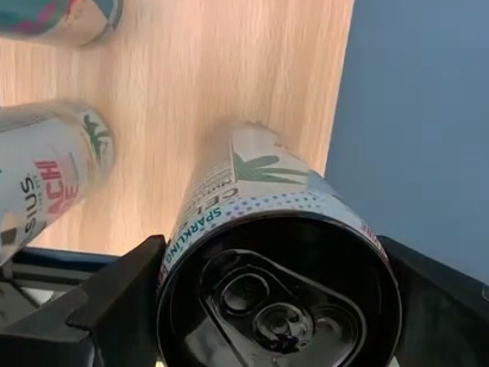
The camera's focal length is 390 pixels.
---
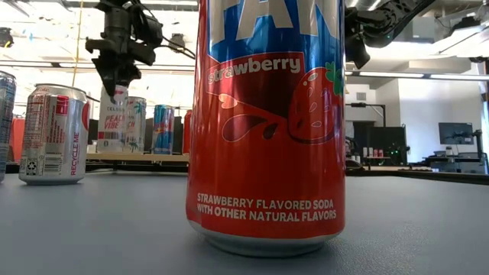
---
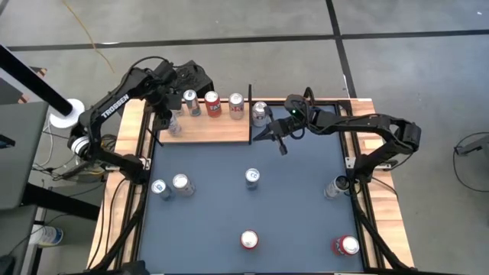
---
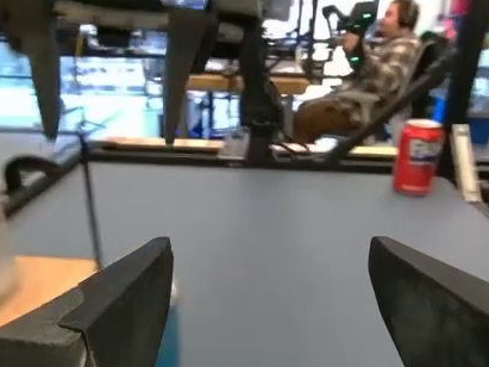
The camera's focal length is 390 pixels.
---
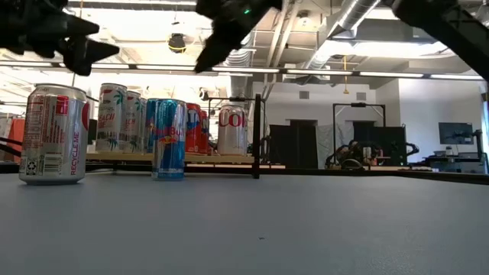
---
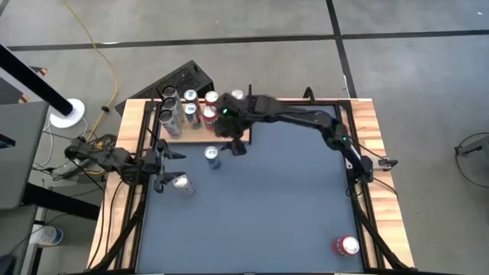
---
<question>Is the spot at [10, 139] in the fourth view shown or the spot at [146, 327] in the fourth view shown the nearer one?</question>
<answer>The spot at [146, 327] in the fourth view shown.</answer>
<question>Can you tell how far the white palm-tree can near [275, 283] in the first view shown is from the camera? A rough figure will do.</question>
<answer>About 0.08 m.</answer>
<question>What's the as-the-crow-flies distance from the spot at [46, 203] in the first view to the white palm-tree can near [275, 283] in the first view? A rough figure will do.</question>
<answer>About 0.11 m.</answer>
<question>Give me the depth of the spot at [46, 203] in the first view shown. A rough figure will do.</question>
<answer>About 0.15 m.</answer>
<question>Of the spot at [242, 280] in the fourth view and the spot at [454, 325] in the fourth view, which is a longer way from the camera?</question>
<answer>The spot at [242, 280] in the fourth view.</answer>
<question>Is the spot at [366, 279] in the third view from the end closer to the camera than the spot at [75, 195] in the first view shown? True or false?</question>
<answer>False.</answer>
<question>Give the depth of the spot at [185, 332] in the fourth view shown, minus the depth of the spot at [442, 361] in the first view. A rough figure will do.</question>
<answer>0.30 m.</answer>
